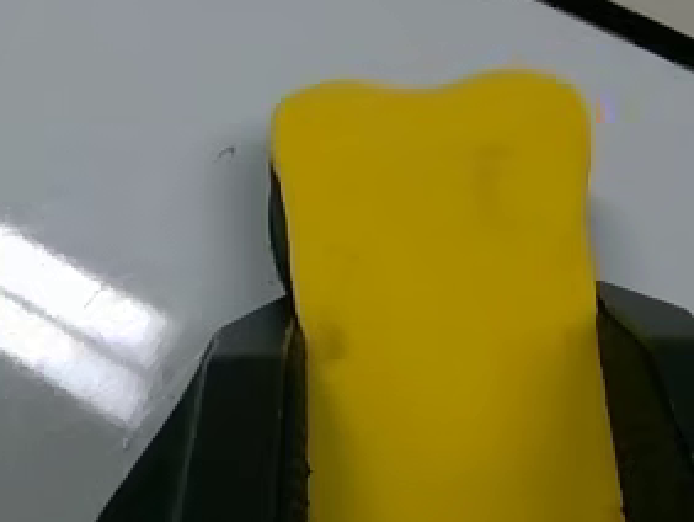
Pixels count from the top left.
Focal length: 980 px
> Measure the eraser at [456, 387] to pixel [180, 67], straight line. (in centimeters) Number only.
5.6
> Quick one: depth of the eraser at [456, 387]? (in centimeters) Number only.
9.1
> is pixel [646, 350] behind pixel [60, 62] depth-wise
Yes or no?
no
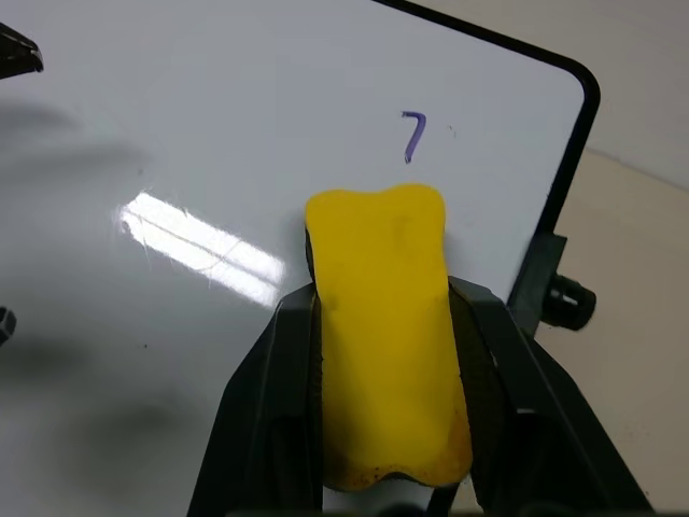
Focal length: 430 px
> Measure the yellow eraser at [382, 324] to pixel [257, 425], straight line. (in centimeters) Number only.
4.0
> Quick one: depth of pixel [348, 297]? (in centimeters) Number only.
9.6
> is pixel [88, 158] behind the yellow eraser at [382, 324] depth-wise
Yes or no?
yes
